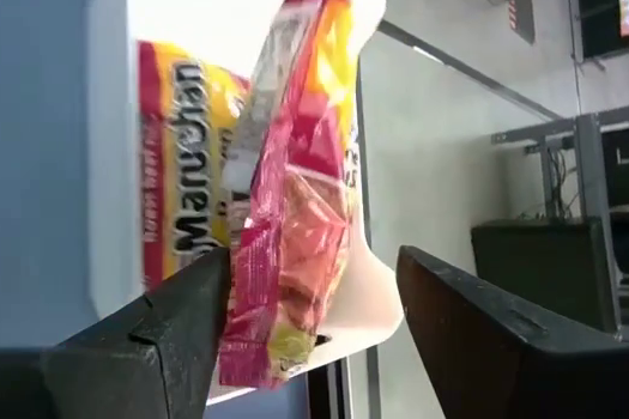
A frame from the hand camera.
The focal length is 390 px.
<question>Is the white bin at <212, 19> sitting left or right of the fingertips?
1: left 2: right</question>
<answer>1</answer>
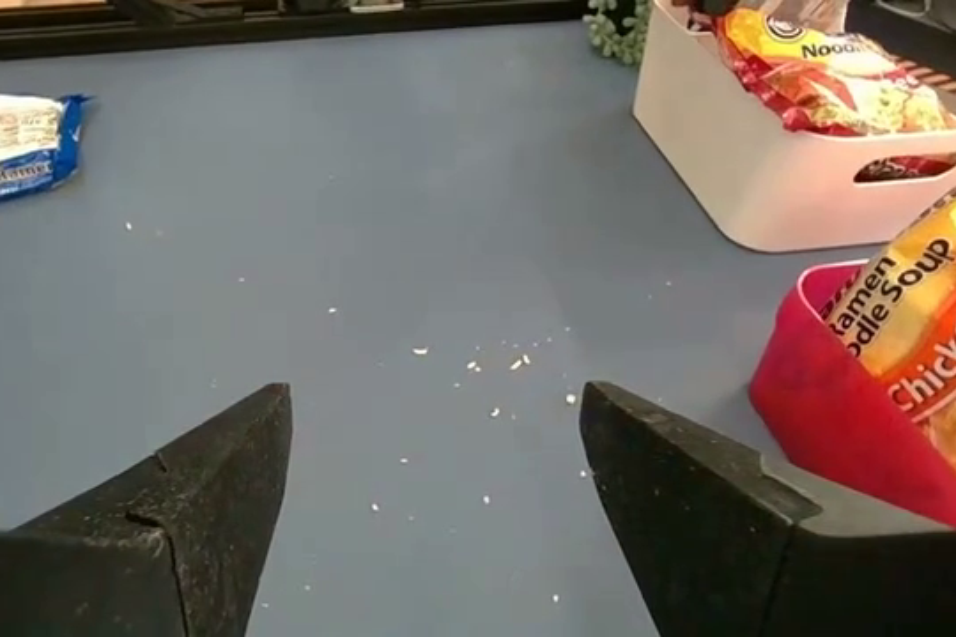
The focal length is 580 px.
<question>Is the white bin at <767, 176> sitting left or right of the fingertips?
1: left 2: right</question>
<answer>2</answer>
